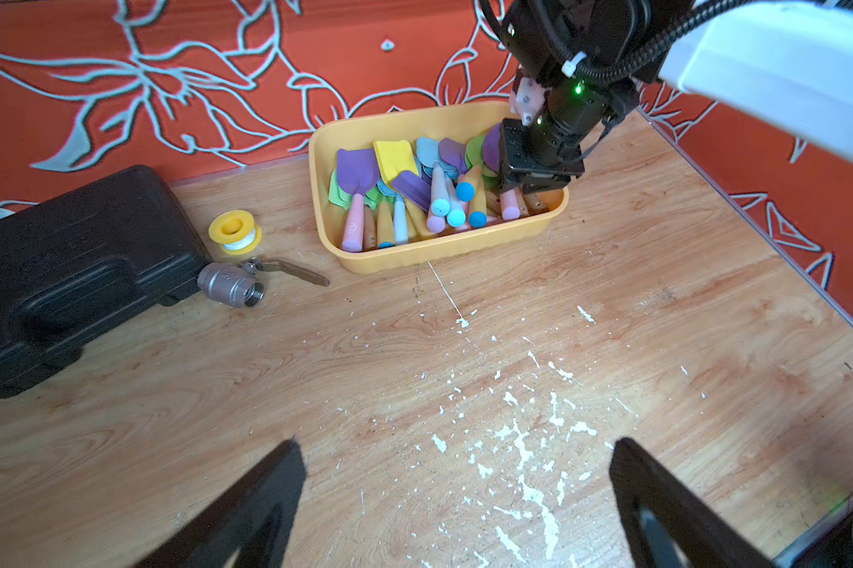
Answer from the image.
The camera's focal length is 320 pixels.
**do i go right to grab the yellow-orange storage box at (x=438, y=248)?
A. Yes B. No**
B

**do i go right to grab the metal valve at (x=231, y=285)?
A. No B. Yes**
A

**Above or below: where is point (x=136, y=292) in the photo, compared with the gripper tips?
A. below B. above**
B

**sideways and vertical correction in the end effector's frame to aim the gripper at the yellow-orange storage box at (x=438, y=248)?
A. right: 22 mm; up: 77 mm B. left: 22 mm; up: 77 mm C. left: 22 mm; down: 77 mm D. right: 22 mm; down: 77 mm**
C

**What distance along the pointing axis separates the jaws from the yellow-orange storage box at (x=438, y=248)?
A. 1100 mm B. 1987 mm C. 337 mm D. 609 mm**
C

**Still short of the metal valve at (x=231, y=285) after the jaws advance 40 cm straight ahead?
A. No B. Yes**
A

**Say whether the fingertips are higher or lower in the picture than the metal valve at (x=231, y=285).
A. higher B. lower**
B

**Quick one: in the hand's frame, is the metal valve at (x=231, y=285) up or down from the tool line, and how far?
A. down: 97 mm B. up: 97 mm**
A

